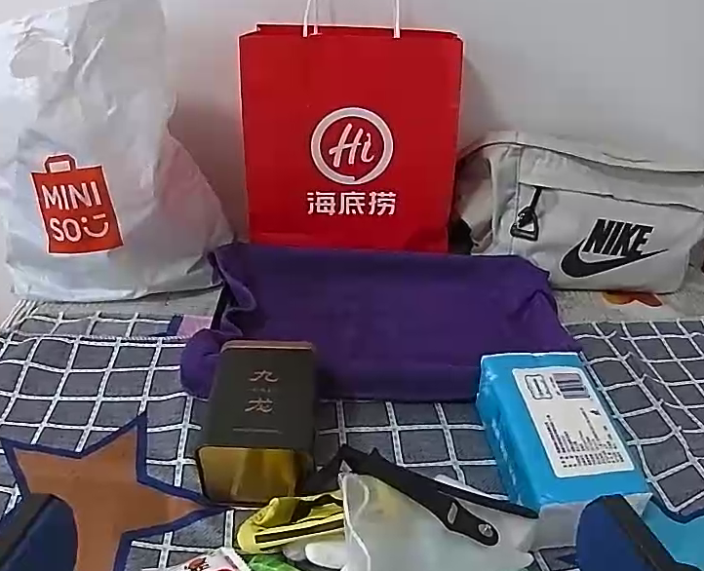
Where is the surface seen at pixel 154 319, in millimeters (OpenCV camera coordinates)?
(-203, 33, 594)

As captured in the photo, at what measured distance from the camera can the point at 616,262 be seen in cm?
67.0

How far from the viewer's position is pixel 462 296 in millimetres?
656

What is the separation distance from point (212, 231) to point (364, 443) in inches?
11.87

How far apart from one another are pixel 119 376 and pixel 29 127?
25.1 centimetres

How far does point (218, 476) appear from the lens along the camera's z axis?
39.0 centimetres

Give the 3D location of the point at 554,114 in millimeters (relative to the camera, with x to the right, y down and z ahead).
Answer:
(267, -228, 739)

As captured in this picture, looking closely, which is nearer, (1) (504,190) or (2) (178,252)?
(2) (178,252)

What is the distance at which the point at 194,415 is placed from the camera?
475 millimetres

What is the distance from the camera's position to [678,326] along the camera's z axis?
636 mm

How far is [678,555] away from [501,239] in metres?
0.413

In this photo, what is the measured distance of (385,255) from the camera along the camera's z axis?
66.9 centimetres

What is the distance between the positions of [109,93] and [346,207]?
11.01 inches

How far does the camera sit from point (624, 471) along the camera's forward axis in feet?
1.212

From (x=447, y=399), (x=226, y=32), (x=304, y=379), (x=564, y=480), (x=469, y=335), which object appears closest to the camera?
(x=564, y=480)

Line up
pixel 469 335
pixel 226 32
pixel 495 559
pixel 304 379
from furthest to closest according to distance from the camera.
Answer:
pixel 226 32 > pixel 469 335 > pixel 304 379 > pixel 495 559

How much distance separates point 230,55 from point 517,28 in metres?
0.352

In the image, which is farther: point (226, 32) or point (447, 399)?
point (226, 32)

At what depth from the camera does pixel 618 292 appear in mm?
700

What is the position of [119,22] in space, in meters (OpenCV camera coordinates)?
(-0.199, -0.232, 0.459)

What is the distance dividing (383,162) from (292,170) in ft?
0.319

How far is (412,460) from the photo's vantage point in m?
0.452
